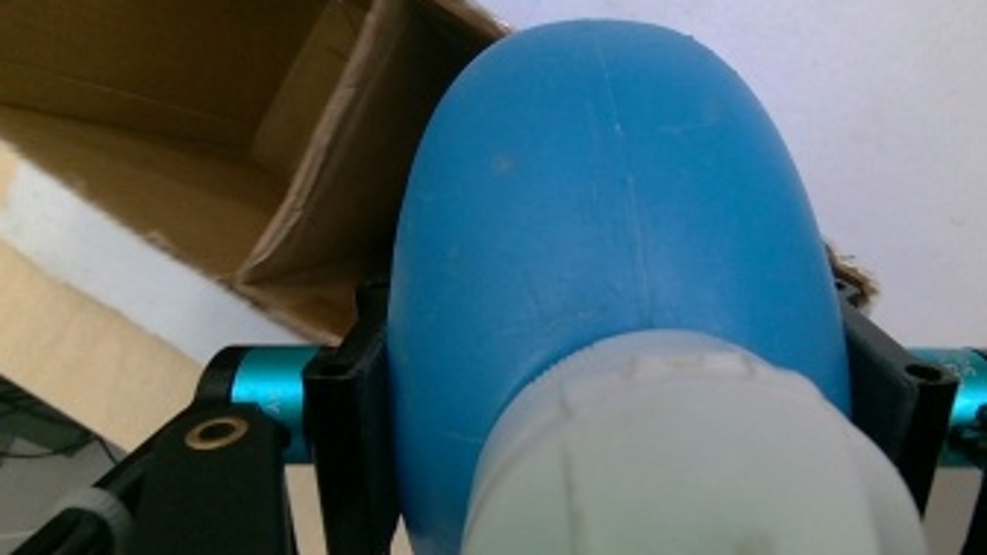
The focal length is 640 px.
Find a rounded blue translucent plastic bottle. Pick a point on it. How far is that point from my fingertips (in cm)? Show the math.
Where the fingertips would meet: pixel (598, 341), depth ≈ 11.4 cm
Rounded blue translucent plastic bottle: pixel (606, 215), depth ≈ 8.1 cm
Ahead = object depth - fingertip depth = 8.1 - 11.4 = -3.3 cm
Right of the fingertips ≈ -0.2 cm
Down from the fingertips ≈ -1.8 cm
Distance = √(ahead² + right² + down²) = √((-3.3)² + (-0.2)² + (-1.8)²) = 3.8 cm
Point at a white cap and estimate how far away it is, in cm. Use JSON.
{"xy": [691, 521], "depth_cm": 5.3}
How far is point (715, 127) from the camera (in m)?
0.090
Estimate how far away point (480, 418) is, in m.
0.079
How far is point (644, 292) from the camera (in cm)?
7.8
